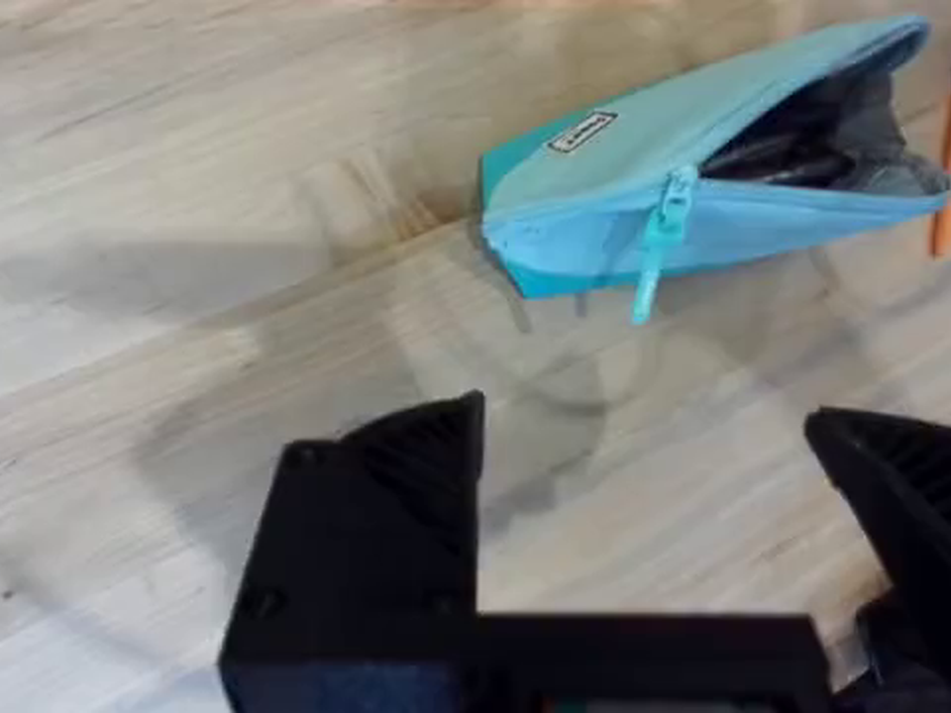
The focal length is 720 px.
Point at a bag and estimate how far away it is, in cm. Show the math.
Position in the image: (736, 165)
Opposite edges: (685, 74), (752, 258)
Size in pixels = √((752 − 685)² + (258 − 74)²) = 196 px
Real size ≈ 9.3 cm
Distance = focal length × real size ÷ size in pixels = 720 × 9.3 ÷ 196 = 34.2 cm
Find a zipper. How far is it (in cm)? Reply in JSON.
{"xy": [670, 216], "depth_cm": 29.9}
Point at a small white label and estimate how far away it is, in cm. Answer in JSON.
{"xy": [581, 131], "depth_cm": 33.5}
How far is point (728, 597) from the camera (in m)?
0.42
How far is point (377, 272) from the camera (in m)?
0.34
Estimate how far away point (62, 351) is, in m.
0.30
